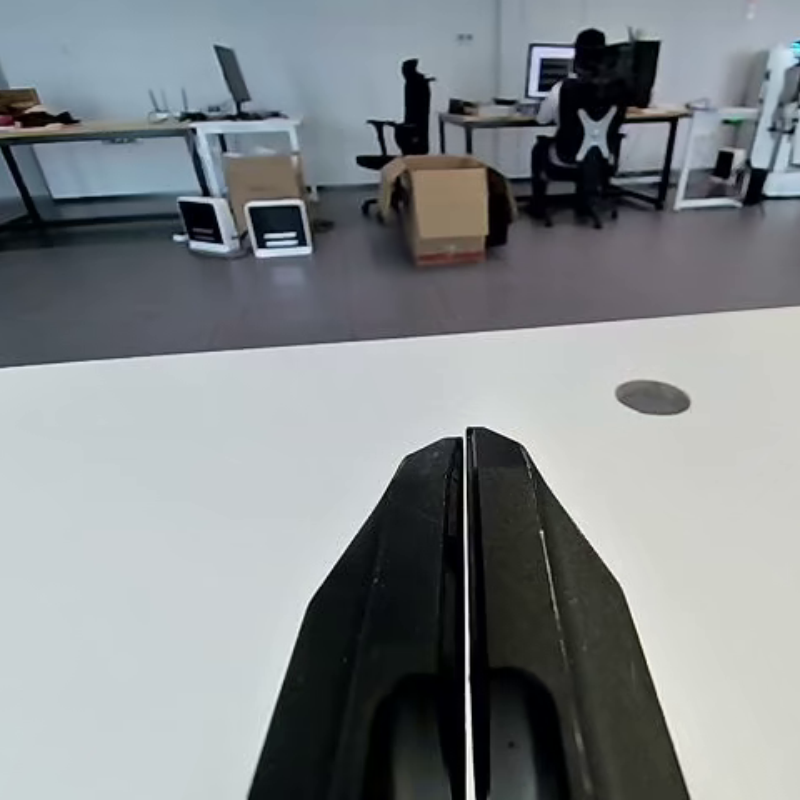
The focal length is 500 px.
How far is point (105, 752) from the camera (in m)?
0.196
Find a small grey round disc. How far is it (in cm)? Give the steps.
Pixel: (650, 399)
Opposite edges: (615, 398), (689, 398)
Apparent size = 689 - 615 = 74 px
Real size ≈ 5.5 cm
Depth = focal length · real size / apparent size = 500 · 5.5 / 74 = 37.2 cm
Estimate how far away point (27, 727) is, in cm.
20.4
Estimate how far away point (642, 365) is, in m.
0.437
